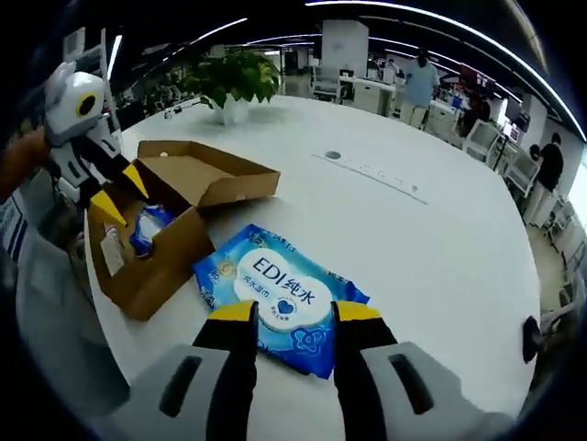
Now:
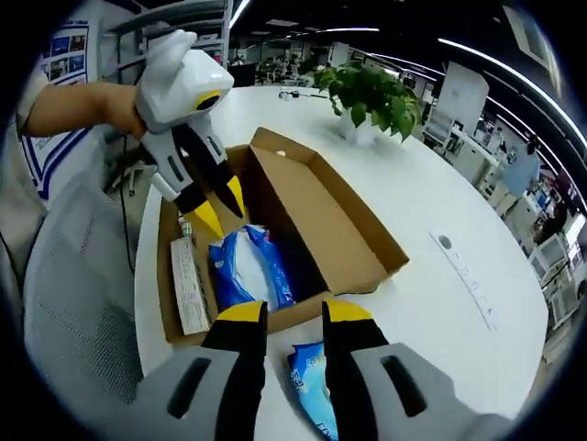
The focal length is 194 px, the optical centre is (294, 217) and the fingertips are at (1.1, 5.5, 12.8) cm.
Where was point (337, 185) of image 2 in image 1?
[213, 156]
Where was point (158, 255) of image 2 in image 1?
[92, 254]
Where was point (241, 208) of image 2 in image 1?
[140, 187]
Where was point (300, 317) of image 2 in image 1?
[186, 239]
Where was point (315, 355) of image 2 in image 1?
[214, 268]
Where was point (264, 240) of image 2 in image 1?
[160, 212]
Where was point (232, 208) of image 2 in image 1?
[132, 192]
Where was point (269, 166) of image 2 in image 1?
[154, 166]
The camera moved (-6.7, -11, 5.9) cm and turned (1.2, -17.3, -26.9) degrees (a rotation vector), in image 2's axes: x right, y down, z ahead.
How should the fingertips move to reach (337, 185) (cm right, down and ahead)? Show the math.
In image 1: (213, 156)
Lens distortion: too large to triangulate
Depth ≈ 36.0 cm
Right of the camera ≈ 8.1 cm
Down from the camera ≈ -6.1 cm
Offset = (right, down, depth) - fingertips = (8.1, -6.1, 36.0) - (1.1, 5.5, 12.8) = (7.0, -11.6, 23.2) cm
Between the fingers? no
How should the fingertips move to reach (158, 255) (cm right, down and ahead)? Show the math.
In image 1: (92, 254)
Lens distortion: too large to triangulate
Depth ≈ 16.1 cm
Right of the camera ≈ -14.1 cm
Down from the camera ≈ 4.0 cm
Offset = (right, down, depth) - fingertips = (-14.1, 4.0, 16.1) - (1.1, 5.5, 12.8) = (-15.2, -1.5, 3.3) cm
Between the fingers? no
